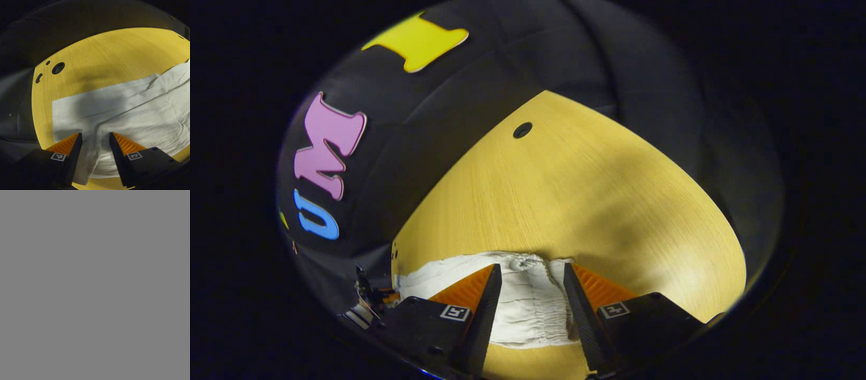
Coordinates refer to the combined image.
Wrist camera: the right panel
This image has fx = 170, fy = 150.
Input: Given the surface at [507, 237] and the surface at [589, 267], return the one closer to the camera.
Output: the surface at [589, 267]
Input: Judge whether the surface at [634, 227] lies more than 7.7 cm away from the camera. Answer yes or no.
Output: yes
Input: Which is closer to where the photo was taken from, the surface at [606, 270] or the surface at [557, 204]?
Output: the surface at [606, 270]
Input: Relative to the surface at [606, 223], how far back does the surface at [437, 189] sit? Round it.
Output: 33 cm
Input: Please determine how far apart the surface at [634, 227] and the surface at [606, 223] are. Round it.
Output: 3 cm
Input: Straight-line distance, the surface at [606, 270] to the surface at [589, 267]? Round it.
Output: 2 cm
